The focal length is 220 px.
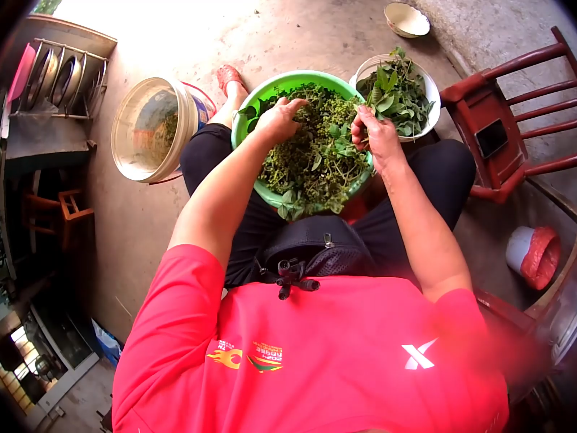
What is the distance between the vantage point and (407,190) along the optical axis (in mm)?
312

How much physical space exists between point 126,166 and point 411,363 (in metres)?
0.800

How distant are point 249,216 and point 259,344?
33.0 cm

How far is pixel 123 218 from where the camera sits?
3.036 feet

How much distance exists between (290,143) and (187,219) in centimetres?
32.4

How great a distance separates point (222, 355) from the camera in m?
0.159

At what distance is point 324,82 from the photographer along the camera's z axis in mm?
456

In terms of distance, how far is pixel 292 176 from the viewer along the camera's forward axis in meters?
0.524

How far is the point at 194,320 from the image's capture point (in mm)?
172

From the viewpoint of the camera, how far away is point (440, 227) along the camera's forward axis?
0.924 ft

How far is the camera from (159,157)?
0.719m

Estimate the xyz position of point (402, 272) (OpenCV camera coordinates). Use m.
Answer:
(0.204, 0.100, 0.350)

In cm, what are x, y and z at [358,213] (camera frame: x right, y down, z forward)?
(20.7, -1.0, 63.7)

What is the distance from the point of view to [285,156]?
19.48 inches

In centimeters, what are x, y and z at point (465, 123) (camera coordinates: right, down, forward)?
(49.1, -26.6, 42.9)

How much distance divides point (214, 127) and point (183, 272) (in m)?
0.386
